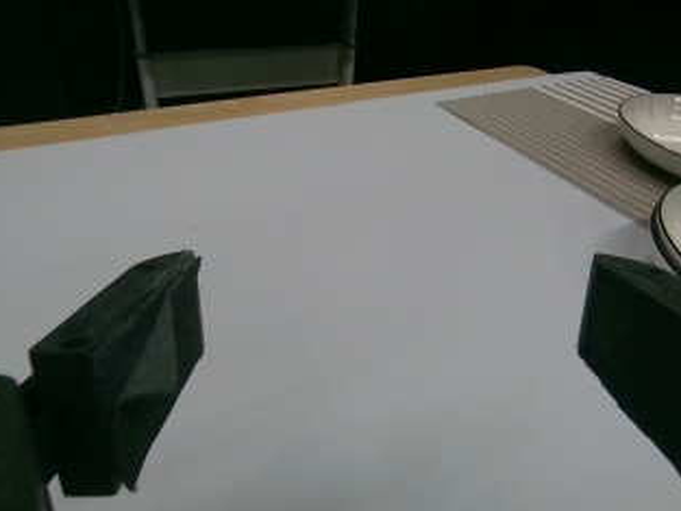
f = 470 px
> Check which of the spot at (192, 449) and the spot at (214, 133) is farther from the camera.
the spot at (214, 133)
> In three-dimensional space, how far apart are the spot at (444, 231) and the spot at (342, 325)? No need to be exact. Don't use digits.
eleven centimetres
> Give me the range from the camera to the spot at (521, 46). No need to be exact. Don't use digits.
one hundred forty centimetres
